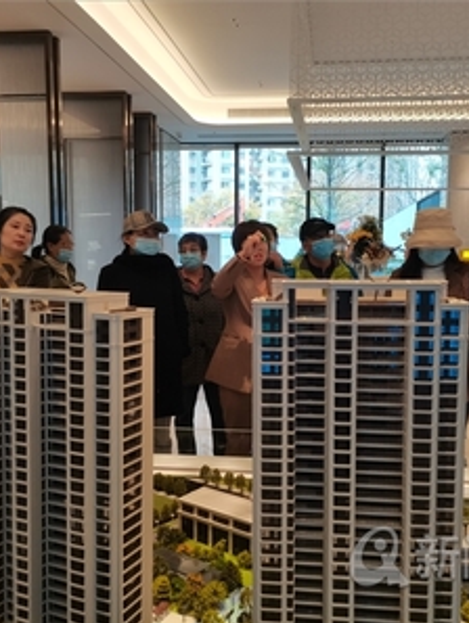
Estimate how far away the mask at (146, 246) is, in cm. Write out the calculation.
Endpoints: (134, 245), (161, 247)
Real span ≈ 16.3 cm
Span in pixels = √((161 − 134)² + (247 − 245)²) = 27 px
Focal length ≈ 630 px
Depth = focal length × real span ÷ span in pixels = 630 × 16.3 ÷ 27 = 380.3 cm
